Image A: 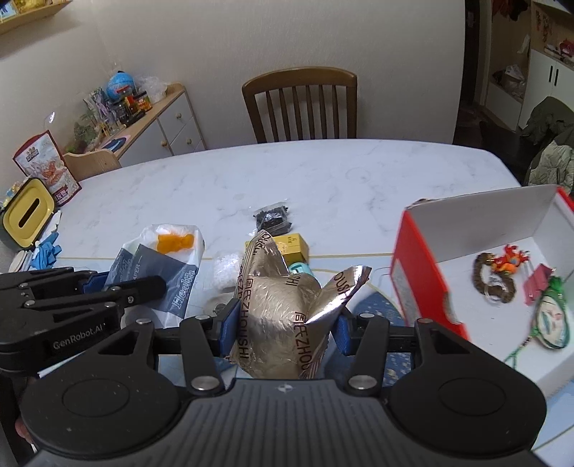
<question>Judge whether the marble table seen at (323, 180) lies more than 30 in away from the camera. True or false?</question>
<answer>false</answer>
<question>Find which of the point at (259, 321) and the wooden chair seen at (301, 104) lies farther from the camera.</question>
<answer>the wooden chair seen at (301, 104)</answer>
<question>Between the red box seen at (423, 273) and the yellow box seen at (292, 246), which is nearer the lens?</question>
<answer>the red box</answer>
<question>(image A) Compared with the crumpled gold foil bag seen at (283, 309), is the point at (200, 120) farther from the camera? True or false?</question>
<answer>true</answer>
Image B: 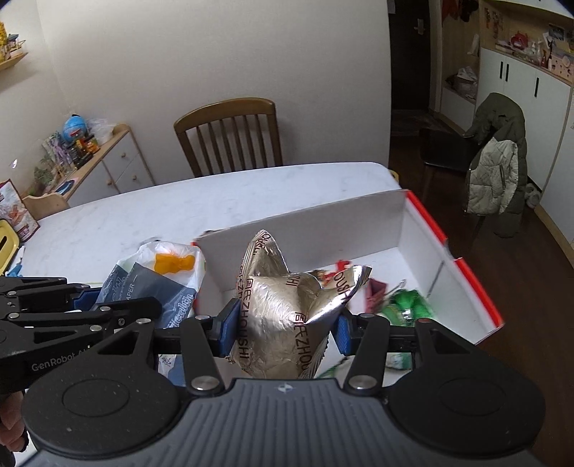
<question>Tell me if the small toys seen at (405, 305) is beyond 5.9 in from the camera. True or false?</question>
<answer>true</answer>
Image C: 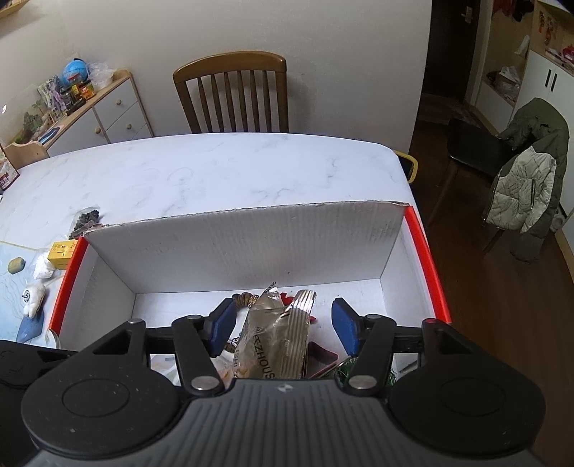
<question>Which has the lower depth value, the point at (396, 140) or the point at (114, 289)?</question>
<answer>the point at (114, 289)</answer>
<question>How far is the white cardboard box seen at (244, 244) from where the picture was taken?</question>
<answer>8.4 in</answer>
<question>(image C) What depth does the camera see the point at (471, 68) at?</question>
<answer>69.1 in</answer>
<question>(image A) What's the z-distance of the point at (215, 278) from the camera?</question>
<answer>12.9 in</answer>
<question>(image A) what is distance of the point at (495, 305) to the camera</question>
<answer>9.8 in</answer>
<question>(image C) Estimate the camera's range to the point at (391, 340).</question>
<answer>3.1 in</answer>
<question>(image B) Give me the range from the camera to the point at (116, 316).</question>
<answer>5.4 in</answer>
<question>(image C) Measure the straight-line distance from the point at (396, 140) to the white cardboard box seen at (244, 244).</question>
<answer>45.3 in</answer>
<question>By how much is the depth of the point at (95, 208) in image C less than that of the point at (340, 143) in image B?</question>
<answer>34.4 in</answer>
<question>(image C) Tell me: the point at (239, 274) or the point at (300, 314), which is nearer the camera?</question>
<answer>the point at (300, 314)</answer>
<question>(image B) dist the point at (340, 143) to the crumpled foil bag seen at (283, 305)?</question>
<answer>49.9 in</answer>
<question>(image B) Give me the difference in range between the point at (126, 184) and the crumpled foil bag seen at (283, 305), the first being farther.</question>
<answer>37.9 in</answer>
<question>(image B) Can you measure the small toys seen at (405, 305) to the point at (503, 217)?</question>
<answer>42.0 in</answer>
